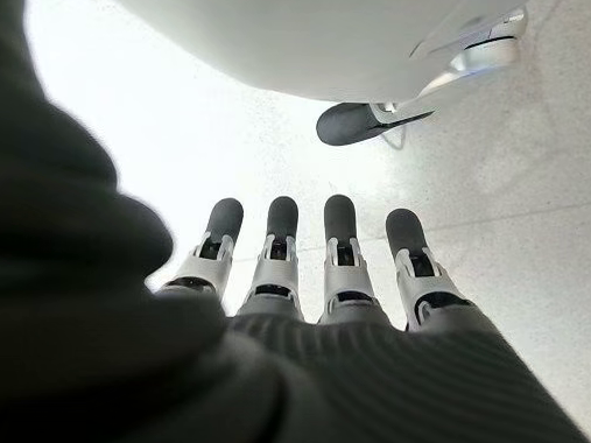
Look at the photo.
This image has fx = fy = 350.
Query: Give me the depth of point (311, 241). Report lengths in mm. Use a full sentence.
Result: Point (311, 241) has a depth from the camera of 549 millimeters.
Query: Give me the depth of point (182, 231). Report lengths in mm. Use a full sentence.
Result: Point (182, 231) has a depth from the camera of 583 millimeters.
Query: Give me the depth of point (540, 330). Report lengths in mm. Use a full sentence.
Result: Point (540, 330) has a depth from the camera of 504 millimeters.
Query: Give me the depth of point (64, 11). Report lengths in mm. Use a full sentence.
Result: Point (64, 11) has a depth from the camera of 528 millimeters.
Query: Give me the depth of point (115, 82). Report lengths in mm. Use a full sentence.
Result: Point (115, 82) has a depth from the camera of 544 millimeters.
Query: Give me the depth of point (75, 15). Report lengths in mm. Use a full sentence.
Result: Point (75, 15) has a depth from the camera of 528 millimeters.
